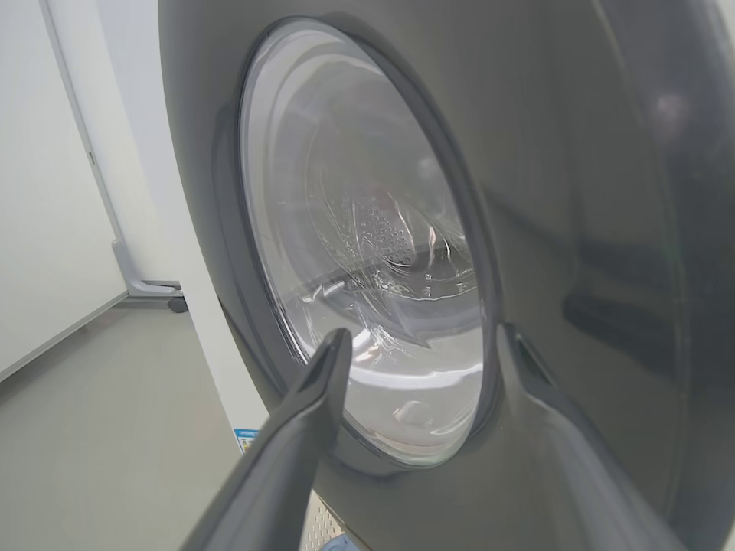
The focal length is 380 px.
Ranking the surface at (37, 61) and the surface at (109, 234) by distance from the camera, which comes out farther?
surface at (109, 234)
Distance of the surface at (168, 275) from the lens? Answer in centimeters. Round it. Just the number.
127
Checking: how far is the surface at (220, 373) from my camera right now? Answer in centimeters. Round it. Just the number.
56
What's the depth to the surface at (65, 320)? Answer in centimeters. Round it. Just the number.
106
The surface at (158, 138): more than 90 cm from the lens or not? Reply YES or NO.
NO
